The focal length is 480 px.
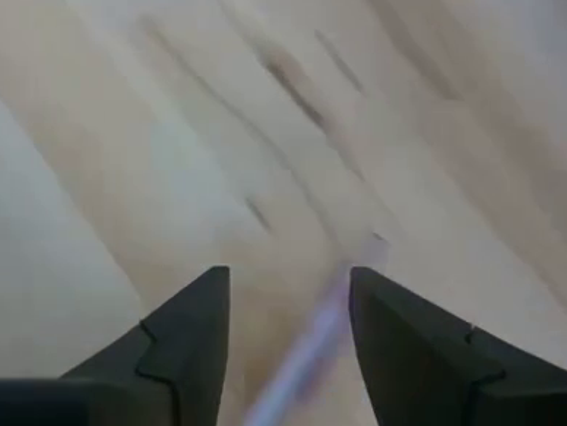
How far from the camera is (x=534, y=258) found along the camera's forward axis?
17.2cm

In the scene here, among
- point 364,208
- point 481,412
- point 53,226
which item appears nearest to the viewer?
point 481,412

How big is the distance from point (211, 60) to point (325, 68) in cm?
4.0

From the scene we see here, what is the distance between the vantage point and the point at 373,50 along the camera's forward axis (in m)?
0.170

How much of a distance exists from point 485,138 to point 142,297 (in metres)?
0.131

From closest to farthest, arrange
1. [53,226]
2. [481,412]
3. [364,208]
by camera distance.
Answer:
[481,412] < [53,226] < [364,208]

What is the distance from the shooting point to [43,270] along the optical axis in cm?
13.6

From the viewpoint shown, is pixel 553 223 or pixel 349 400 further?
pixel 553 223

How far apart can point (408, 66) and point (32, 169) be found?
5.18 inches

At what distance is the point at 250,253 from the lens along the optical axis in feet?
0.493

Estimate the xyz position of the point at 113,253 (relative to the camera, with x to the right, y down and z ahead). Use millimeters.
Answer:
(-52, 12, 141)

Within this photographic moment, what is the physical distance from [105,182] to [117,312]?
0.131ft

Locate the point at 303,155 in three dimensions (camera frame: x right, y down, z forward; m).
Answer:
(0.006, -0.019, 0.159)

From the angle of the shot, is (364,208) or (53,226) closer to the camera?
(53,226)

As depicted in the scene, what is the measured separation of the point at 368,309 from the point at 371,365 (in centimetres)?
1.1

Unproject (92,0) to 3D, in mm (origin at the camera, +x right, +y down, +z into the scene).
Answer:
(-63, -70, 150)

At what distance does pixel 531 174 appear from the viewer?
17.7cm

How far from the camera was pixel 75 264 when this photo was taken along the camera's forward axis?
0.138 meters

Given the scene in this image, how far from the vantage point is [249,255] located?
0.150 meters

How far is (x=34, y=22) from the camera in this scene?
14.5 centimetres

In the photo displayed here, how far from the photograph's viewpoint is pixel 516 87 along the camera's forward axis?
181 millimetres

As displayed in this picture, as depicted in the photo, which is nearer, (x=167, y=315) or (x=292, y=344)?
(x=167, y=315)
